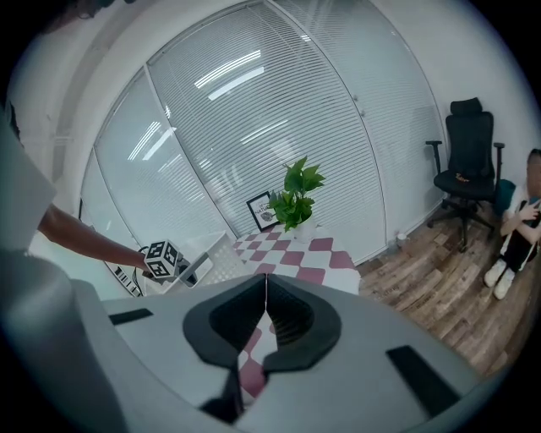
[INFO] farther item, the surface at (166, 238) vs the surface at (274, 144): The surface at (166, 238)
[INFO] the surface at (160, 242) observed depth: 0.291 m
[INFO] the surface at (341, 134) distance from lens: 0.626 m
